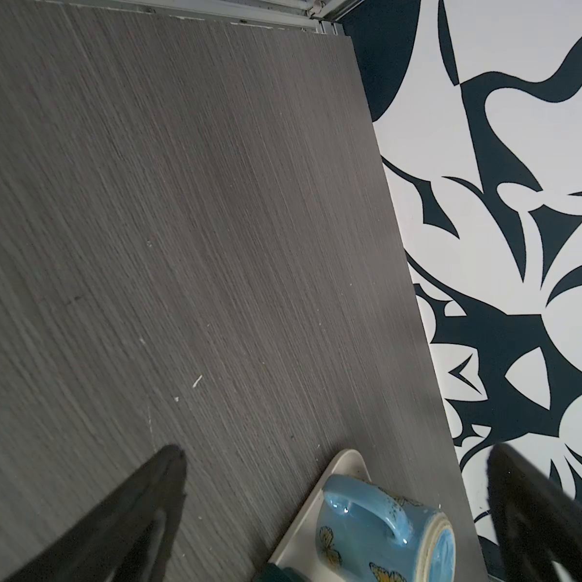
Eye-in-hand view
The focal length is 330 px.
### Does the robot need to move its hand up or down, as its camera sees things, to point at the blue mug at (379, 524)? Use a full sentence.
In image space, the end effector points at the blue mug at (379, 524) after moving down.

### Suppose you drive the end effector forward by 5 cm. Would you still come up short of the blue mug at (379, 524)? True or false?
True.

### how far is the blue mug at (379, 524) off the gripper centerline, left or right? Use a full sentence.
Compared with the fingertips, the blue mug at (379, 524) sits off to the side by 4.5 cm right.

